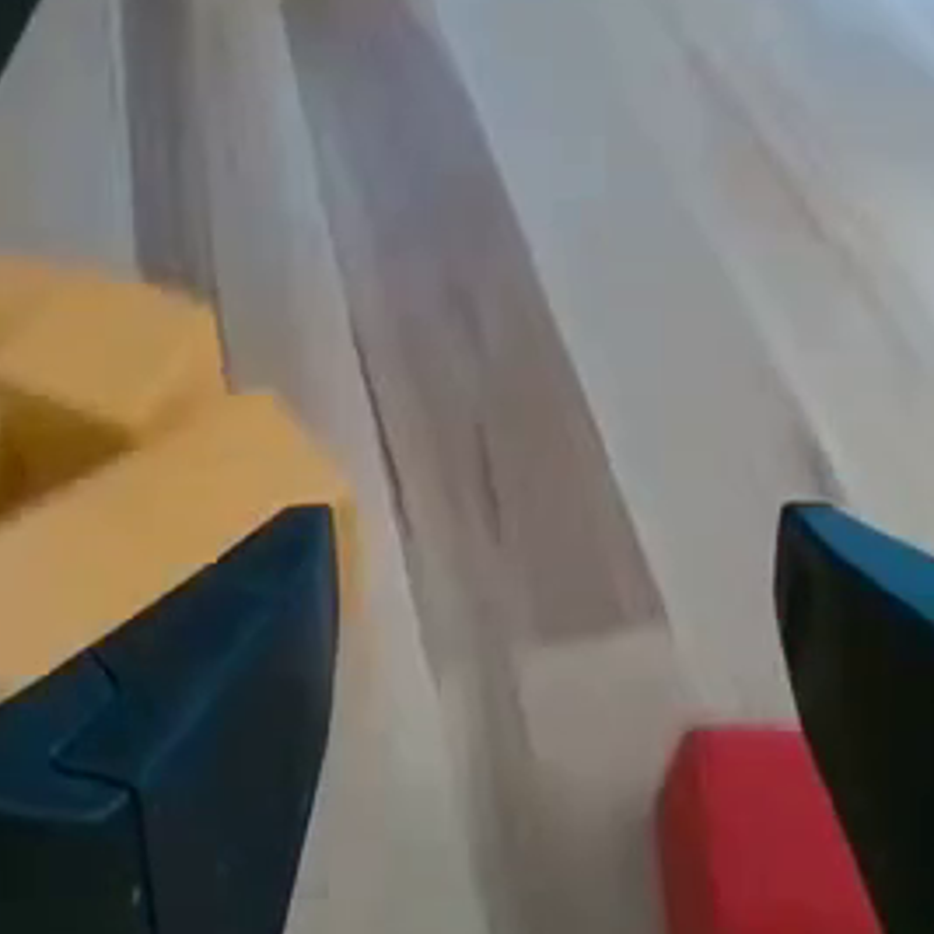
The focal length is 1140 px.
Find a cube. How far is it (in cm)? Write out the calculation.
Pixel: (110, 369)
Edges: (6, 407), (203, 309)
Span in the image = sqrt((203 - 6)^2 + (407 - 309)^2) = 220 px
Real span ≈ 3.8 cm
Distance = focal length * real span / span in the image = 1140 * 3.8 / 220 = 19.7 cm
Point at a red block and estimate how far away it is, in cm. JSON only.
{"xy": [771, 918], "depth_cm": 14.4}
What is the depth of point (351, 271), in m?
0.258
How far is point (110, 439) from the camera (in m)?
0.194
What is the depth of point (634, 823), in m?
0.180
